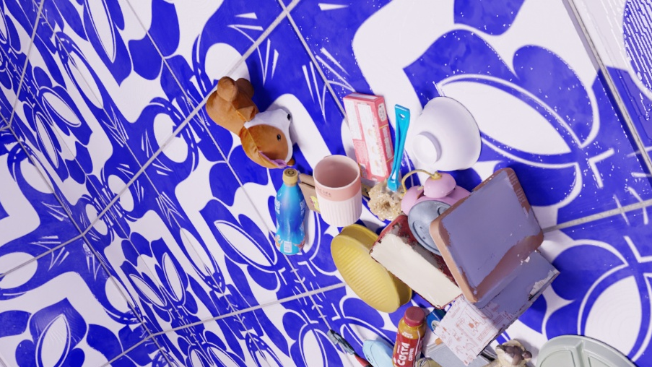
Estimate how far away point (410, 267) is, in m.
1.093
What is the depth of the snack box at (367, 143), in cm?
113.1
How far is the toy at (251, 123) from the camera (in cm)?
128.5
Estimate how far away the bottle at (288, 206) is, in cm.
140.7
